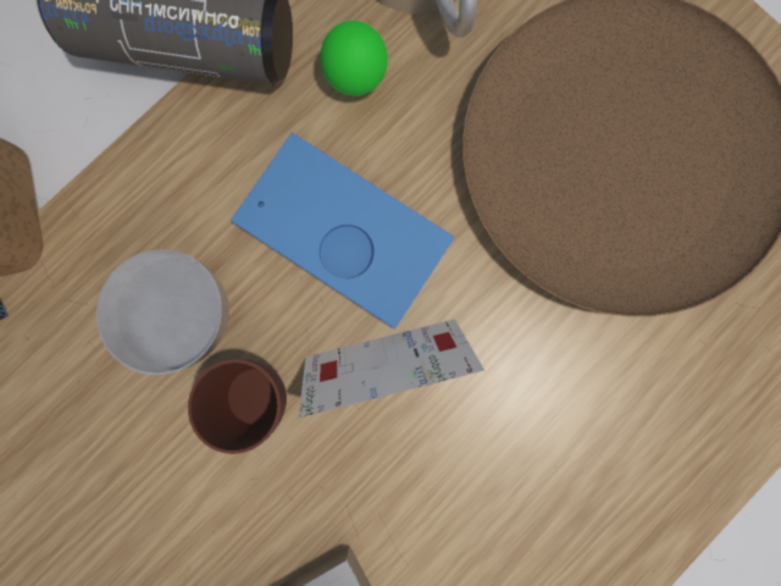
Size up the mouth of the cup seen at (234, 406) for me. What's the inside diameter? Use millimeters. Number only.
45

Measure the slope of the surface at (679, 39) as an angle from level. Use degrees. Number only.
20

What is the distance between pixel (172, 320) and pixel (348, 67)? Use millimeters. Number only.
184

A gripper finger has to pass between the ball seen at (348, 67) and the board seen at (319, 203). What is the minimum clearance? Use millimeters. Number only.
36

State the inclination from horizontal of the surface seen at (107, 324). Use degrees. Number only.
85

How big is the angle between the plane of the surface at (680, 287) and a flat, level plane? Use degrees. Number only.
23

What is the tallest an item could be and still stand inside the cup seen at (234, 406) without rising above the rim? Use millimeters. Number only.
39

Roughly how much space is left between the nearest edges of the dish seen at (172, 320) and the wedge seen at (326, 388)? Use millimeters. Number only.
51

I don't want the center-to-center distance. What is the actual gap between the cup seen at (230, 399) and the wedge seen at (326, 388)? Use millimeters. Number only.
10

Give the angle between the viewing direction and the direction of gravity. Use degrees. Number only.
5

